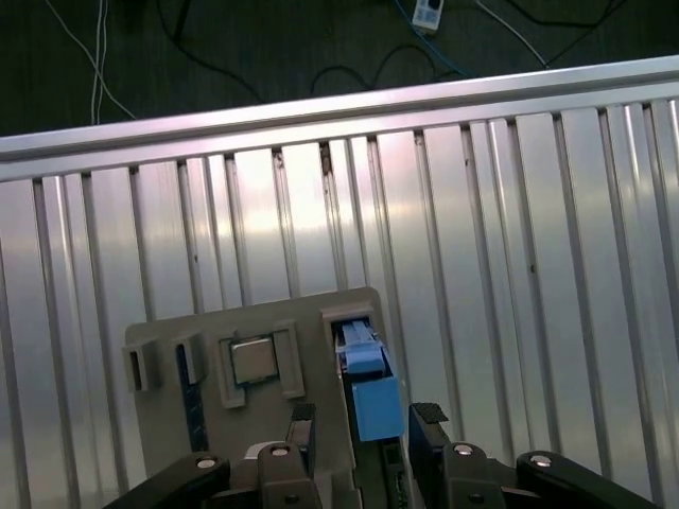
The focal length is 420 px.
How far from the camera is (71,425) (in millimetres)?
342

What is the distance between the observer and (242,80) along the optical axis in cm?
118.7

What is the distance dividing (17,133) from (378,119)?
1.288 m

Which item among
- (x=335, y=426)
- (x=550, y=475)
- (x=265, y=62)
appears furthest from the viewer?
(x=265, y=62)

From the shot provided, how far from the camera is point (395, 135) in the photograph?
35.3 cm

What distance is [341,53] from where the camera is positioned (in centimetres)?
119.2

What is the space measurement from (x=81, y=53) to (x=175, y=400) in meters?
1.260

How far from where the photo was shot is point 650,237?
0.355 m

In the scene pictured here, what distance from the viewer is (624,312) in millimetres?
352

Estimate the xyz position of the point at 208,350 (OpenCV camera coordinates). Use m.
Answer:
(-0.102, 0.072, 0.334)

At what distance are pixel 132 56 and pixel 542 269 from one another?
1.272 m

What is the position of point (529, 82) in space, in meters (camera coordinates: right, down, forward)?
(0.164, -0.150, 0.354)

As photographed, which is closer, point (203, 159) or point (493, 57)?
point (203, 159)

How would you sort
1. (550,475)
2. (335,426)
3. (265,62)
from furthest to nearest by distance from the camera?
(265,62), (335,426), (550,475)

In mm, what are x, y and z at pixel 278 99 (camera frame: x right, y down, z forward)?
(-166, -453, 1187)

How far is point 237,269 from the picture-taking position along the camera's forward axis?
348 millimetres

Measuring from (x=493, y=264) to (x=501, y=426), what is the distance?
0.135 m

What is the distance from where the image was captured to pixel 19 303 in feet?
1.126

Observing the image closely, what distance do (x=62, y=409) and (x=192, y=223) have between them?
0.187 metres

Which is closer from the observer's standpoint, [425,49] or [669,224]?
[669,224]

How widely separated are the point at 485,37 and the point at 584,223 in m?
1.072

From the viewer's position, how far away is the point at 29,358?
13.47 inches

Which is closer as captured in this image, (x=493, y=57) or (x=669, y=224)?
(x=669, y=224)
